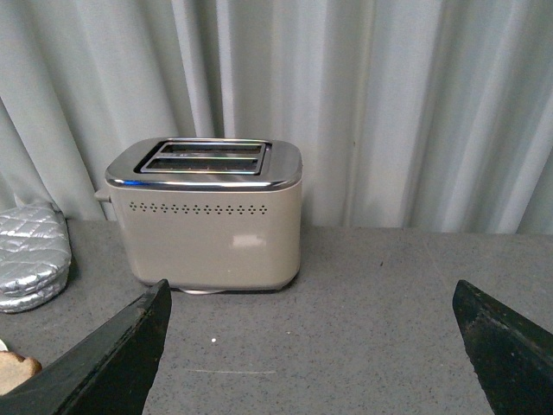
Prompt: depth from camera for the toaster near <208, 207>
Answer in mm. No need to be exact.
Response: The toaster near <208, 207> sits about 414 mm away.

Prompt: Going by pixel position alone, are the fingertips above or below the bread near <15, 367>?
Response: The fingertips appear above the bread near <15, 367> in the picture.

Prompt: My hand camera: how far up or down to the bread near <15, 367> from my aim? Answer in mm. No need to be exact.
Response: 267 mm down in the tool frame.

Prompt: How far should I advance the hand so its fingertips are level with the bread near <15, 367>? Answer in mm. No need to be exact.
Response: The bread near <15, 367> is 162 mm ahead.

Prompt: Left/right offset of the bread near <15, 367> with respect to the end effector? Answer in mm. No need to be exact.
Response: That's 295 mm left.

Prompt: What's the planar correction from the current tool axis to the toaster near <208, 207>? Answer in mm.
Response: It's 91 mm left and 134 mm down in the gripper's frame.

